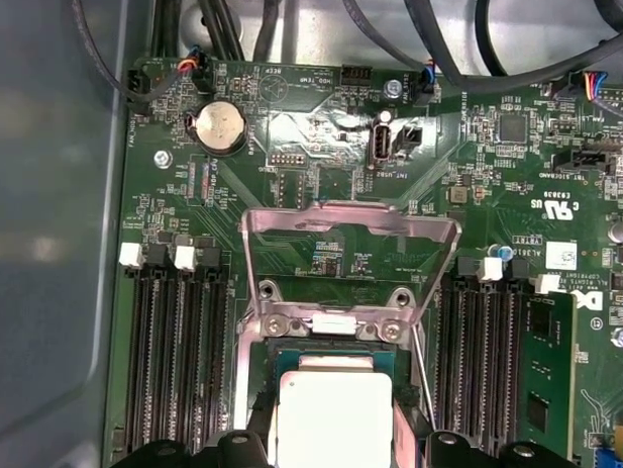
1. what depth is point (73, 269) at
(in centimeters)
14.0
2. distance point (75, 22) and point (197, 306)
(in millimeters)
109
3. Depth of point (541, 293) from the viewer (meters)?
0.150
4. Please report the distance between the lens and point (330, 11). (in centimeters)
18.7
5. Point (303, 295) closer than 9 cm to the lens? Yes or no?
no
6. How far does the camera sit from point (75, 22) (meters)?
0.134
